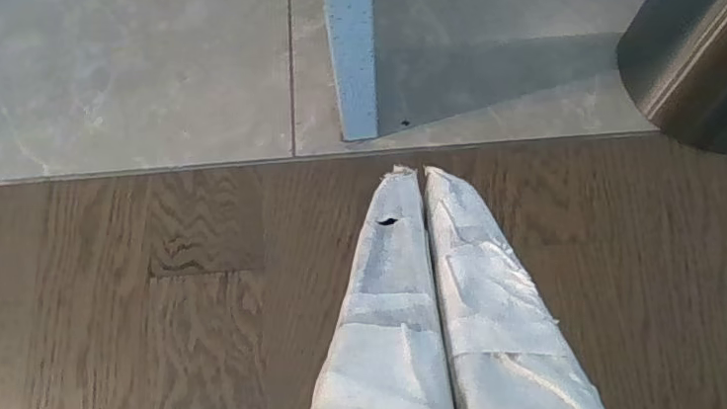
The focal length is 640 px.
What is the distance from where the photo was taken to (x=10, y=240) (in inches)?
29.79

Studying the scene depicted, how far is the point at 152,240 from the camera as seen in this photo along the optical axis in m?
0.75

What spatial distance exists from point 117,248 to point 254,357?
0.21 m

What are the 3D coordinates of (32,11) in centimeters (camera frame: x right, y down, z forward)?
(-45.8, -26.5, 89.0)

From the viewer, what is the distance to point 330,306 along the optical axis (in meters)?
0.71

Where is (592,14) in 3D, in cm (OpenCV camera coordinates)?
(30.3, -25.2, 86.1)

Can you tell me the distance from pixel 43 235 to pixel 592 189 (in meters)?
0.65

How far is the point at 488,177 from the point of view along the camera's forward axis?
0.77 meters

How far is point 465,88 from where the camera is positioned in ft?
2.70

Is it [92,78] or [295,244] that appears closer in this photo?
[295,244]

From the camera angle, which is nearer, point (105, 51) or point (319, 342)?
point (319, 342)

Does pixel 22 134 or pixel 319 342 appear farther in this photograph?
pixel 22 134

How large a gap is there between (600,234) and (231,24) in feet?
1.79

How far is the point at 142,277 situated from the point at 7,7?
0.46 meters

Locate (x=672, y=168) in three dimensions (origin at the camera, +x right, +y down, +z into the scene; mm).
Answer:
(369, -42, 772)

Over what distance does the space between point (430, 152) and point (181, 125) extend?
31.3 centimetres

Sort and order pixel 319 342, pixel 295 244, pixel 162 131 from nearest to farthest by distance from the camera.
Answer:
1. pixel 319 342
2. pixel 295 244
3. pixel 162 131

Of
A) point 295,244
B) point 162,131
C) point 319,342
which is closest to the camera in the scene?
point 319,342

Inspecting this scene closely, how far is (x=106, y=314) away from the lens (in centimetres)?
71.8

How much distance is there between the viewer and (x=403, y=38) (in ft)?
2.80

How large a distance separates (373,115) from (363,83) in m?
0.07

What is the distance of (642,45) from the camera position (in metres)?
0.76

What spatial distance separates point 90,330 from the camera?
71.2cm
